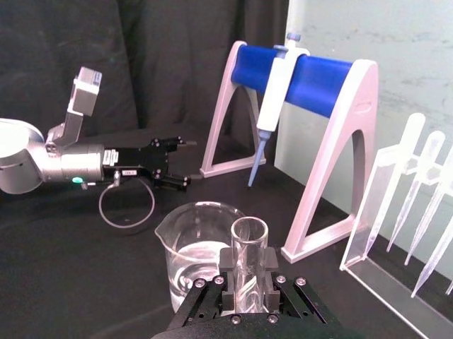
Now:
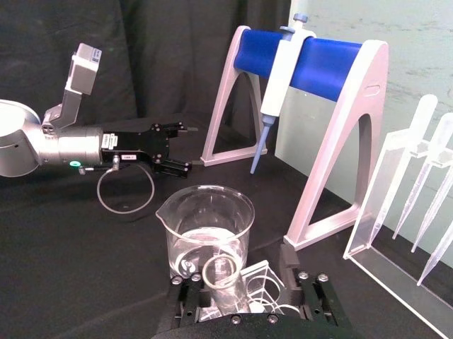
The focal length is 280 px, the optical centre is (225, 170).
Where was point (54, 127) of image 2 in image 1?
[57, 146]
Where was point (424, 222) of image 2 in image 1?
[416, 235]
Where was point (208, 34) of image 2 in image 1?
[207, 46]
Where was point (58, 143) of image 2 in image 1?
[61, 160]
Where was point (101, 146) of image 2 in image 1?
[102, 163]
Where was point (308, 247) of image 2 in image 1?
[305, 259]
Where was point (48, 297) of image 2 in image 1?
[52, 312]
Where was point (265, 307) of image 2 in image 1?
hidden
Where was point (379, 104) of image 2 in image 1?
[371, 120]
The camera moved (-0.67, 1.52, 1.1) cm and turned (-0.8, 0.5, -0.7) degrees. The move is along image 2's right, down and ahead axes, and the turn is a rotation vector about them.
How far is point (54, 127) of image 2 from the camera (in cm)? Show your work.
Match in image 1: (57, 146)
Lens distortion: small
Without the rotation = (57, 146) rotated by (0.8, -0.5, 0.7) degrees = (54, 140)
Shift in y = 140 - 127 = 13 px
Pixels from centre = 140 - 170 = -30 px
Depth = (focal length * move down - pixels from centre * move ahead) / shift = (280 * 1.52 - (-30) * 1.1) / 13 = (425.6 - (-33)) / 13 = 458.6 / 13 = 35.3 cm
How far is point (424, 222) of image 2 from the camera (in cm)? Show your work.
Match in image 1: (416, 235)
Lens distortion: small
Without the rotation = (416, 235) rotated by (0.8, -0.5, 0.7) degrees = (411, 233)
Shift in x = 411 - 424 = -13 px
Pixels from centre = 411 - 225 = 186 px
Depth = (focal length * move right - pixels from centre * move ahead) / shift = (280 * (-0.67) - 186 * 1.1) / (-13) = (-187.6 - 204.6) / (-13) = -392.2 / (-13) = 30.2 cm
